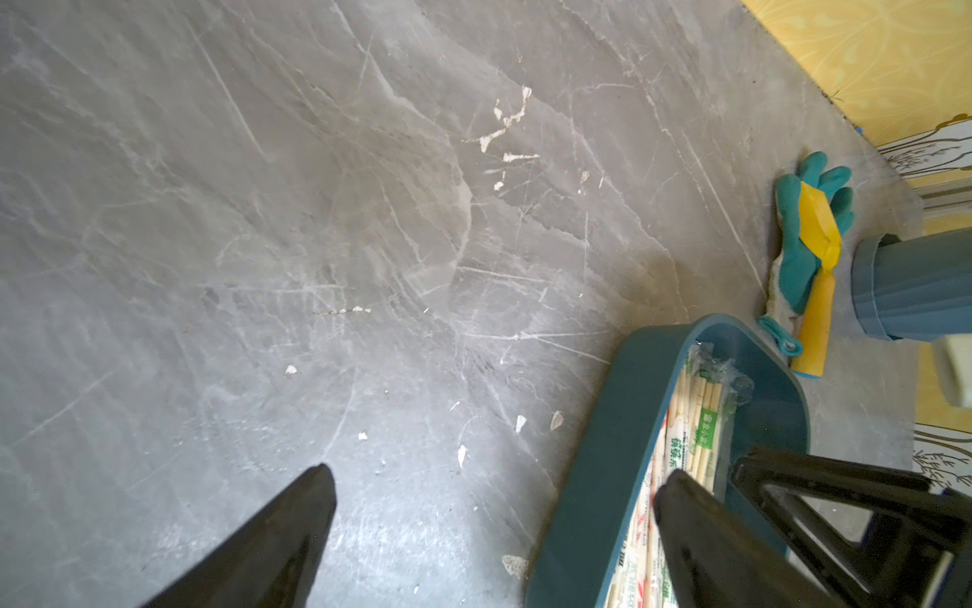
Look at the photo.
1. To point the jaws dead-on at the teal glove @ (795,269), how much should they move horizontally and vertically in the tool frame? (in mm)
right 322 millimetres; down 48 millimetres
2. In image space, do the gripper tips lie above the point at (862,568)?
yes
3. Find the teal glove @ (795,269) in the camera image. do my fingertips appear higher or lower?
lower
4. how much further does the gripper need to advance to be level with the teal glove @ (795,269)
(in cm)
26.6 centimetres
